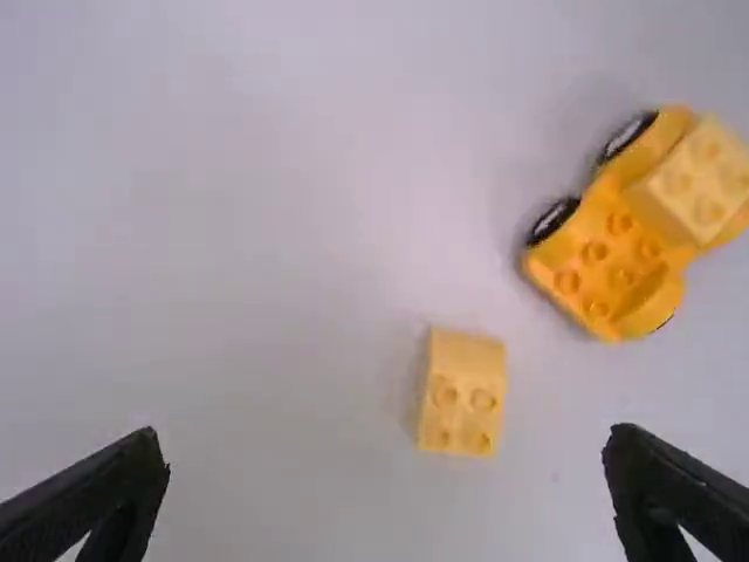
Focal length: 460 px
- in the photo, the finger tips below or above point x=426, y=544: above
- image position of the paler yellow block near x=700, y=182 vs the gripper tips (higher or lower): higher
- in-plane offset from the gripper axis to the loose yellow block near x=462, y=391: 1.2 inches right / 1.7 inches down
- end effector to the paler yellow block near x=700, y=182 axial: 3.8 inches
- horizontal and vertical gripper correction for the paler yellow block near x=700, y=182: 4.6 inches right / 1.3 inches up
